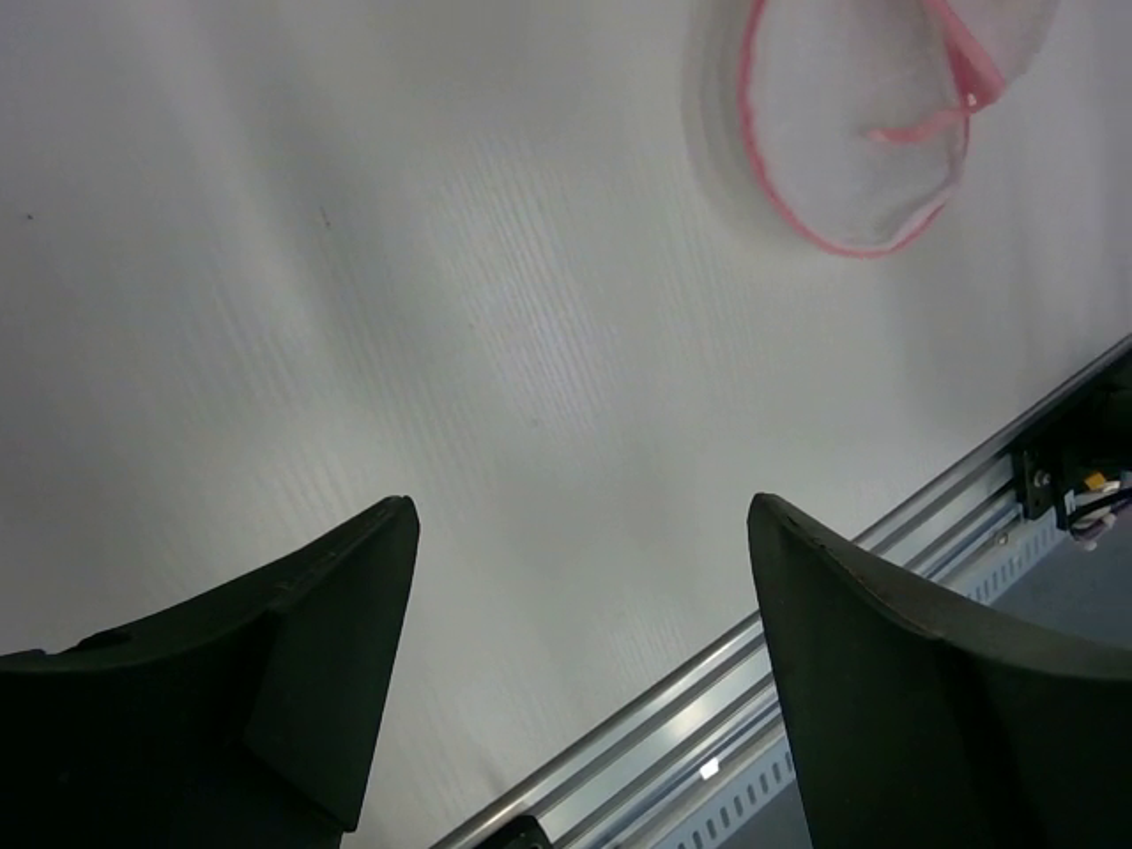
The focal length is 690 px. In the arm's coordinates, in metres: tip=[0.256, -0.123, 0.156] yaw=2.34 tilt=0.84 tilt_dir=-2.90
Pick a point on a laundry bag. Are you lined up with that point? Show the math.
Laundry bag: pixel (862, 92)
Spot straight below the gripper: (406, 420)
Gap right in the image ≈ 0.244 m
Gap up in the image ≈ 0.153 m
Image right, in the arm's axes = (cos(yaw), sin(yaw)) = (cos(2.34), sin(2.34)) = (-0.696, 0.718)
Image up, in the arm's axes = (-sin(yaw), cos(yaw)) = (-0.718, -0.696)
Move = gap right × image right + gap up × image up = 0.244 × (-0.696, 0.718) + 0.153 × (-0.718, -0.696) = (-0.280, 0.069) m
New position = tip + move = (0.256, -0.123) + (-0.280, 0.069) = (-0.024, -0.054) m
Length of the move = √((-0.280)² + 0.069²) = 0.288 m
Lined up (within 0.02 m)? 0.288 ≥ 0.02, so no
